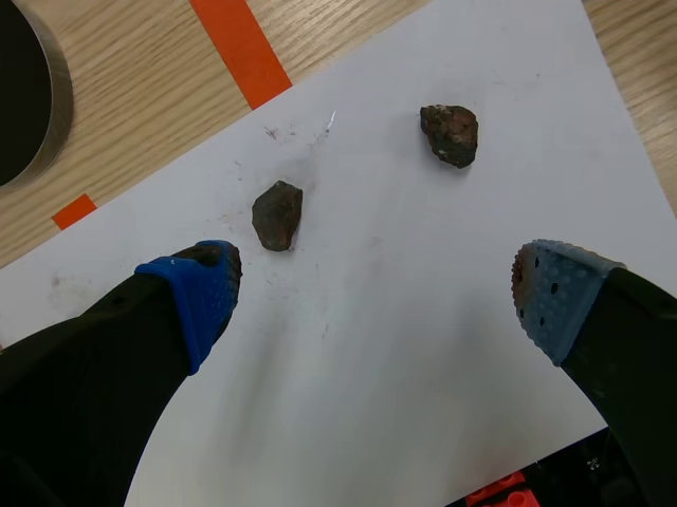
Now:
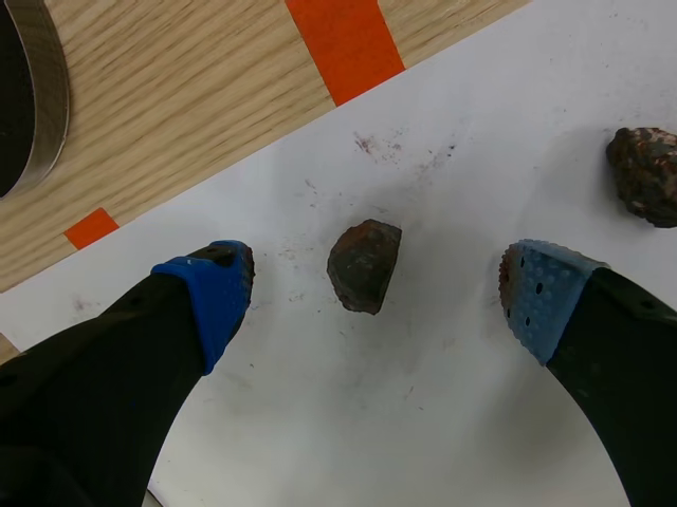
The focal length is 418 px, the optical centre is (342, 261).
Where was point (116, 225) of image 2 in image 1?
[95, 207]
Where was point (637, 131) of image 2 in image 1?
[429, 108]
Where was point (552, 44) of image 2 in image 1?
[375, 67]
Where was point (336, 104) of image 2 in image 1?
[252, 108]
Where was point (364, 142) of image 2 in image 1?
[271, 132]
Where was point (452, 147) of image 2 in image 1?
[327, 130]
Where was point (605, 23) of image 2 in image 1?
[401, 55]
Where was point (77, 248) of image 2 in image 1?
[61, 229]
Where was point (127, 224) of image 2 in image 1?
[104, 205]
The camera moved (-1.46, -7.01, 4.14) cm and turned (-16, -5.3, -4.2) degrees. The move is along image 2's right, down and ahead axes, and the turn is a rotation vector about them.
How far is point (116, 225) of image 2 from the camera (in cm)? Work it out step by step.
Same point in image 1: (95, 207)
Lens distortion: small
With the camera's turn undone = (95, 207) rotated by (16, 5.3, 4.2) degrees = (136, 69)
Parallax in y = 69 - 225 = -156 px
Pixels from centre = 69 - 261 = -192 px
Depth = (focal length * move down - pixels from centre * move ahead) / parallax = (418 * (-7.01) - (-192) * 4.14) / (-156) = (-2930.18 - (-794.88)) / (-156) = -2135.3 / (-156) = 13.7 cm
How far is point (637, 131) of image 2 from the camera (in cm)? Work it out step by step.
Same point in image 1: (429, 108)
Lens distortion: small
With the camera's turn undone = (429, 108) rotated by (16, 5.3, 4.2) degrees = (506, -41)
Parallax in y = -41 - 131 = -172 px
Pixels from centre = -41 - 261 = -302 px
Depth = (focal length * move down - pixels from centre * move ahead) / parallax = (418 * (-7.01) - (-302) * 4.14) / (-172) = (-2930.18 - (-1250.28)) / (-172) = -1679.9 / (-172) = 9.8 cm
